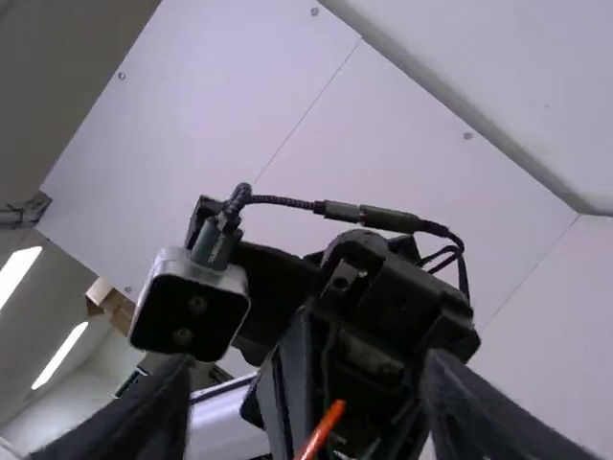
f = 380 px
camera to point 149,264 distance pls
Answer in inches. The depth is 33.5 inches.
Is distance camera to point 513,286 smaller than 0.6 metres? No.
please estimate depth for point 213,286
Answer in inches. 6.1 inches.
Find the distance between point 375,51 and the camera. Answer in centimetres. Close to 78.4 centimetres.
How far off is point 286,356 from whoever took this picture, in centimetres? Close to 14.8 centimetres.
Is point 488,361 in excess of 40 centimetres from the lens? Yes.
